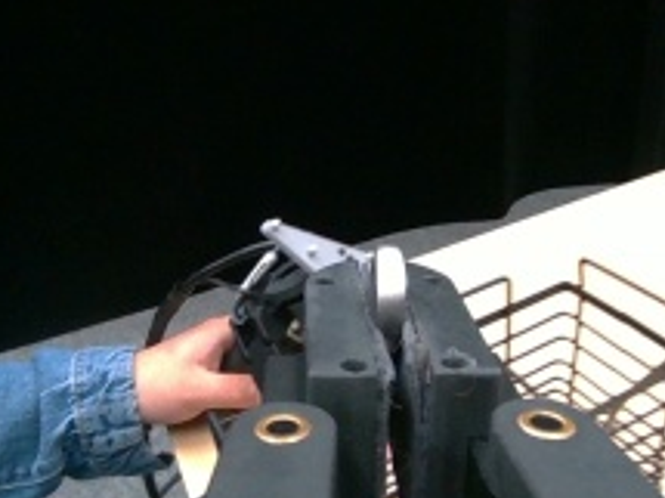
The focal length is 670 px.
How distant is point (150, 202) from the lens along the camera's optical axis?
1450 millimetres

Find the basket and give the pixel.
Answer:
[595,332]

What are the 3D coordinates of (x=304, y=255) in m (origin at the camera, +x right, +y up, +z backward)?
(-0.016, -0.004, -0.385)

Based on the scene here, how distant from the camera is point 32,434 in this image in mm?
414

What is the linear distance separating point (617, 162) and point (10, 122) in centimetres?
146.7

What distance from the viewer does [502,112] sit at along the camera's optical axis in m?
1.65

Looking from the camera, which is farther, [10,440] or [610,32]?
[610,32]

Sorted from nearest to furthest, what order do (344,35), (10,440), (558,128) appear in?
(10,440)
(344,35)
(558,128)

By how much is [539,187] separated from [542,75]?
0.974ft

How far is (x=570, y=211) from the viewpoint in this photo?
0.67 m

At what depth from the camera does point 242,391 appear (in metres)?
0.43

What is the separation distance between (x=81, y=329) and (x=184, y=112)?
0.56m

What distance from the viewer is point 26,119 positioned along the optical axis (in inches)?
50.72

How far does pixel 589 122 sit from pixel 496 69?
1.042 ft

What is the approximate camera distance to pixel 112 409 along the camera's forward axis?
420 millimetres

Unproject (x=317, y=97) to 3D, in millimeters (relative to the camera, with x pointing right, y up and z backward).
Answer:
(-34, 328, -1472)

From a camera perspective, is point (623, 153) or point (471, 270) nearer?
point (471, 270)

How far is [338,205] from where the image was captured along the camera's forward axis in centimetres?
161.1
